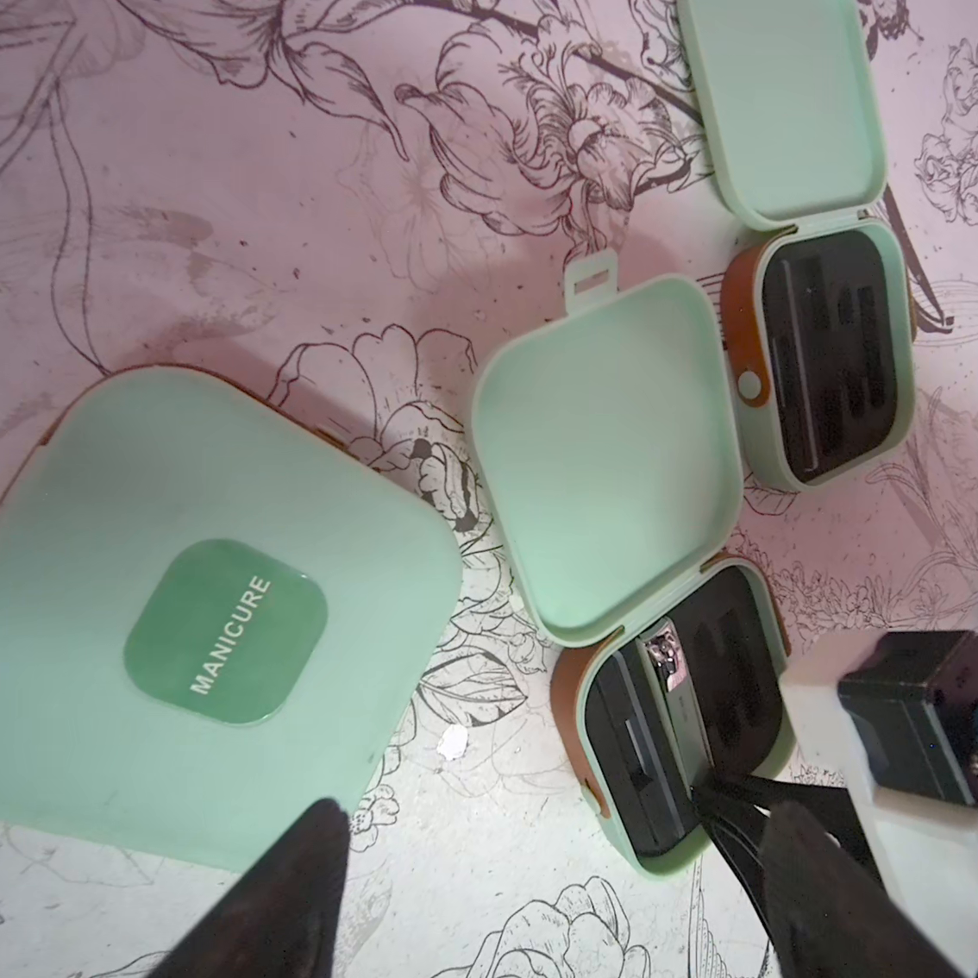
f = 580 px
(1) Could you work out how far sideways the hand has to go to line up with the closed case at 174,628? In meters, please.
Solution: Left: 0.094 meters
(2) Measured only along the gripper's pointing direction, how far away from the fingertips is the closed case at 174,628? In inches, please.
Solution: 2.1 inches
